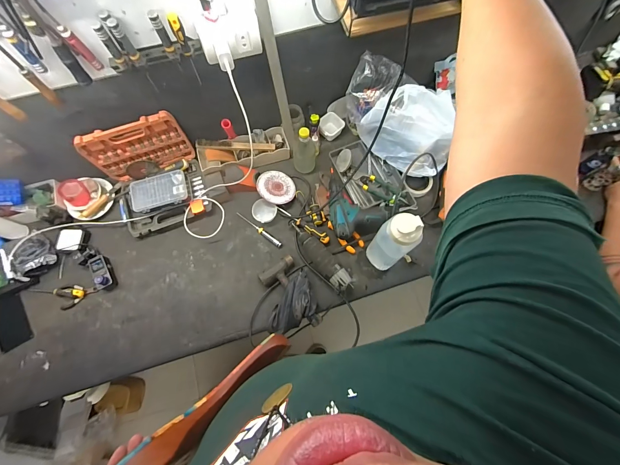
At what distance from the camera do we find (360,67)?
0.806 meters

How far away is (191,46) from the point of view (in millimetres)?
602

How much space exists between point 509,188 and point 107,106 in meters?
0.848

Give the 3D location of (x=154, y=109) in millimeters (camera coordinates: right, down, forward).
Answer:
(-399, -316, 740)

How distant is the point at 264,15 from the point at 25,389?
1089 millimetres

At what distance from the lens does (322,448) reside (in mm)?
85

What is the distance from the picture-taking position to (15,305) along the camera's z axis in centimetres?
81.1

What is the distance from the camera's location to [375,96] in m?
0.813

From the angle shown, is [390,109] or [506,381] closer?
[506,381]

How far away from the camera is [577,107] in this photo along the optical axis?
0.248m

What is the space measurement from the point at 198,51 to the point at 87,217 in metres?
0.593

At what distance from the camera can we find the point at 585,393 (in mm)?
151

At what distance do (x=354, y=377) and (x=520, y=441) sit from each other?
14.4 cm

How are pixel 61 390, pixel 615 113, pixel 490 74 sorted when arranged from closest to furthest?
pixel 490 74 < pixel 61 390 < pixel 615 113

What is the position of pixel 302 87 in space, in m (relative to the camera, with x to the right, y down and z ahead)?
(-0.023, -0.413, 0.816)

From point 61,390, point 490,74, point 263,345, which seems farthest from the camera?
point 61,390

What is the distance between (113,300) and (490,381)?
936mm

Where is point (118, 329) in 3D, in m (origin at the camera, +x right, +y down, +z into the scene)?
(-0.533, 0.270, 0.801)

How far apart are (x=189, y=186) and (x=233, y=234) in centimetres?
19.2

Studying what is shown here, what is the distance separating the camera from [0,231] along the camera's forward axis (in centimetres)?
78.8

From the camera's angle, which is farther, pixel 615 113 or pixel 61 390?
pixel 615 113

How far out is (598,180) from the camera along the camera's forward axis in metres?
0.882
